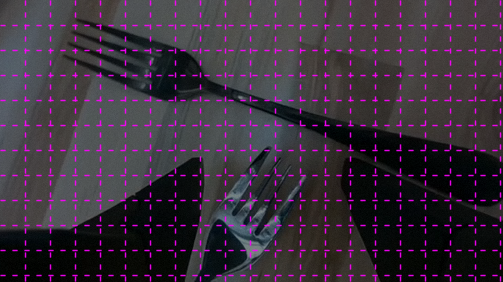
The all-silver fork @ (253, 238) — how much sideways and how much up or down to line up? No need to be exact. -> left: 1 cm, then down: 2 cm
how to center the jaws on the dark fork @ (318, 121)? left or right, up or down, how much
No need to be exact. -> right: 2 cm, then up: 2 cm
